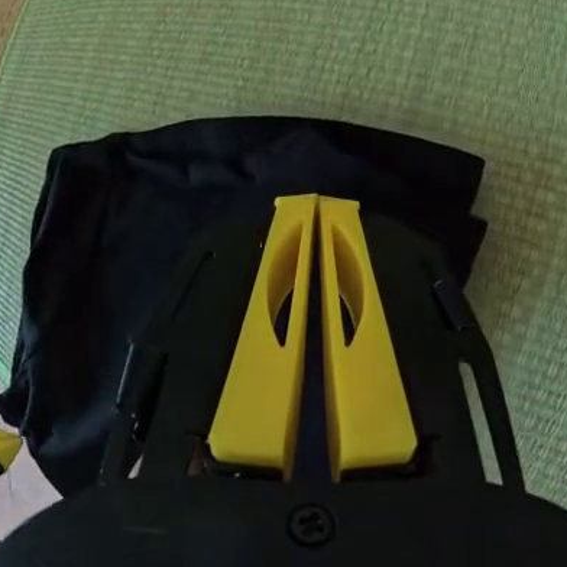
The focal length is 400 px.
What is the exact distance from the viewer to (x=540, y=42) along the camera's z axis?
0.637 ft

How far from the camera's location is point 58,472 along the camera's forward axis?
371 millimetres

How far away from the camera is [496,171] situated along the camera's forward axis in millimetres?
220

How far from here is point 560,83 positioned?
19.3 cm

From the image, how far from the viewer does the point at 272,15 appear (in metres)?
0.273

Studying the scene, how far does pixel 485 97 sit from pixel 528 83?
0.031m

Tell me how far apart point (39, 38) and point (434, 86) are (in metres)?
0.500

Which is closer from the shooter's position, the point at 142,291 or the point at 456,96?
the point at 456,96

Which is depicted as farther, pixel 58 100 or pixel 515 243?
pixel 58 100

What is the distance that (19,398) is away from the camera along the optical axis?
0.377 meters

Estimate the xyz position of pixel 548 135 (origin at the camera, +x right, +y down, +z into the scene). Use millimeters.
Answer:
(163, -85, 202)

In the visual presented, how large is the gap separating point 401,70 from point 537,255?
0.493 ft

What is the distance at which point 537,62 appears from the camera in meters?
0.198

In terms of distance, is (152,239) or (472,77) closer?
(472,77)

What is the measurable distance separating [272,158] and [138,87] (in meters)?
0.187

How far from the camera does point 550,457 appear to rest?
0.217 m

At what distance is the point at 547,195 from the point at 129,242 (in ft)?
1.023

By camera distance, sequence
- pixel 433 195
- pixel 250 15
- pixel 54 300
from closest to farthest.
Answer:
1. pixel 433 195
2. pixel 250 15
3. pixel 54 300

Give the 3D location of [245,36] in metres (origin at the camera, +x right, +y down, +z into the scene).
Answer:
(-0.034, -0.196, 0.286)

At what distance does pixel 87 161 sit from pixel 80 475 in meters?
0.302

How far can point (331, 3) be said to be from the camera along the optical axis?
252mm

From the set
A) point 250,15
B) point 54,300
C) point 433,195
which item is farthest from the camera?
point 54,300

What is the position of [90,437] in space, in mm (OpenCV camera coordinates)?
(-181, 149, 352)
